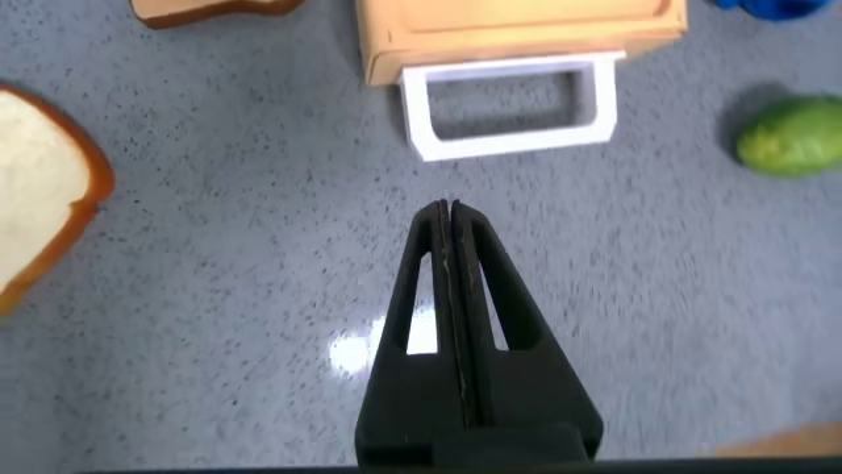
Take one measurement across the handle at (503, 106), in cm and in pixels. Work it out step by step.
True span ≈ 14.6 cm
Opposite edges: (403, 115), (615, 98)
Span in the image = √((615 − 403)² + (115 − 98)²) = 213 px
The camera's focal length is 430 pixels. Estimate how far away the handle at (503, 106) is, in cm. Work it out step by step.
Depth = focal length × true span ÷ span in the image = 430 × 14.6 ÷ 213 = 29.5 cm
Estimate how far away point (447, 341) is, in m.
0.083
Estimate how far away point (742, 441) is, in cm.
38.8
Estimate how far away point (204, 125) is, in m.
0.287
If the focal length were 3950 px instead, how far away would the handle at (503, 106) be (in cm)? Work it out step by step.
Depth = focal length × true span ÷ span in the image = 3950 × 14.6 ÷ 213 = 270.8 cm
